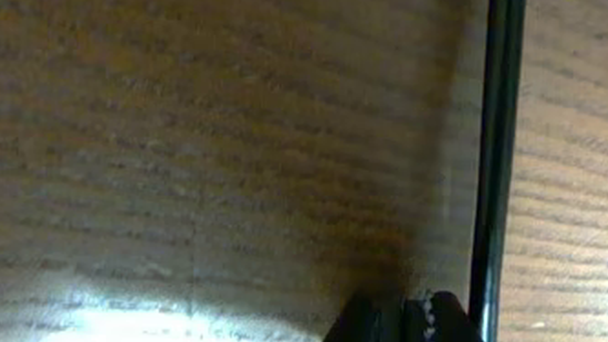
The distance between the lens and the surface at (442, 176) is 8.8 centimetres.
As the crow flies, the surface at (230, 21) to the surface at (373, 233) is 3.9 centimetres.
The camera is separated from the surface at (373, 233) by 9.0 centimetres.
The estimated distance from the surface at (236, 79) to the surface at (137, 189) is 1.8 centimetres.
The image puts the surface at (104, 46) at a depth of 6.8 centimetres.
